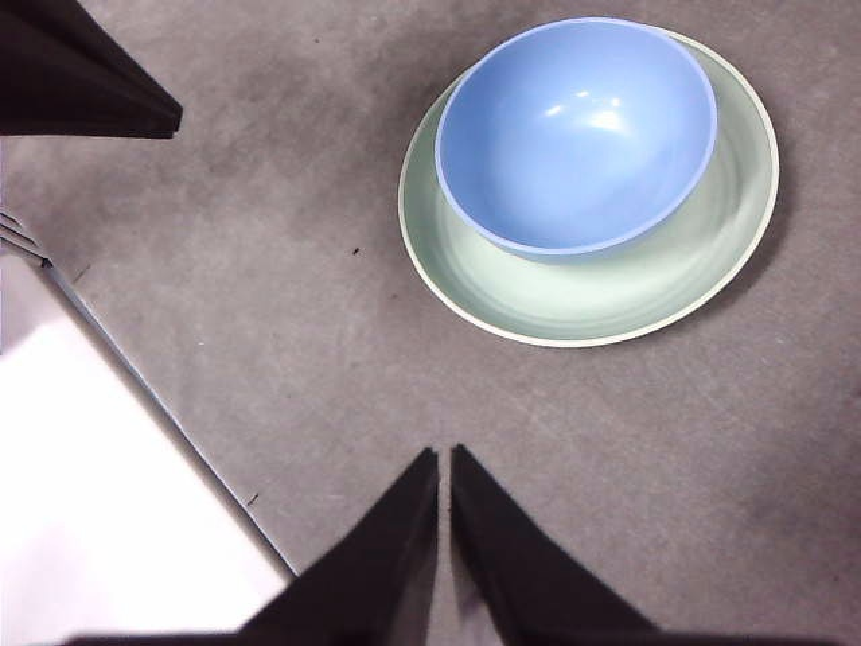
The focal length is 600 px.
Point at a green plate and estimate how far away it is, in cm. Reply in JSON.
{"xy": [628, 290], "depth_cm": 32.0}
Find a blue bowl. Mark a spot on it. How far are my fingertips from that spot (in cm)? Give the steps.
Where the fingertips would meet: at (446, 466), depth: about 12.3 cm
Blue bowl: at (575, 135), depth: about 35.4 cm
Ahead = object depth - fingertip depth = 35.4 - 12.3 = 23.1 cm
Right of the fingertips: about 7.7 cm
Down from the fingertips: about -13.8 cm
Total distance = sqrt(ahead^2 + right^2 + down^2) = sqrt(23.1^2 + 7.7^2 + (-13.8)^2) = 28.0 cm
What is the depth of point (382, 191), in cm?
39.2
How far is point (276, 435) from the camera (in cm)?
35.4
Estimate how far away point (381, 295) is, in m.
0.367
